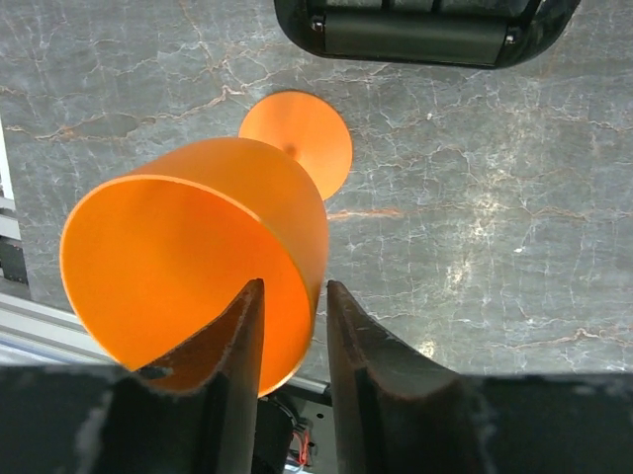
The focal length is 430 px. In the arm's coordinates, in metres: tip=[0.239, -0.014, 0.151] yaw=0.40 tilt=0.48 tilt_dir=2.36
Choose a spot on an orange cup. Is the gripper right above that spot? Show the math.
Orange cup: at (205, 222)
Going straight down, the gripper lands at: (341, 176)
Gap right in the image ≈ -0.050 m
Gap up in the image ≈ 0.006 m (measured in the arm's xy plane; from this camera angle, the point appears below the landing spot)
Image right, in the arm's axes = (cos(yaw), sin(yaw)) = (cos(0.40), sin(0.40)) = (0.921, 0.389)
Image up, in the arm's axes = (-sin(yaw), cos(yaw)) = (-0.389, 0.921)
Move = gap right · image right + gap up · image up = -0.050 · (0.921, 0.389) + 0.006 · (-0.389, 0.921) = (-0.048, -0.014) m
Target = tip + move = (0.239, -0.014) + (-0.048, -0.014) = (0.191, -0.028) m
Length of the move = √((-0.048)² + (-0.014)²) = 0.050 m
Lined up (within 0.02 m)? 0.050 ≥ 0.02, so no
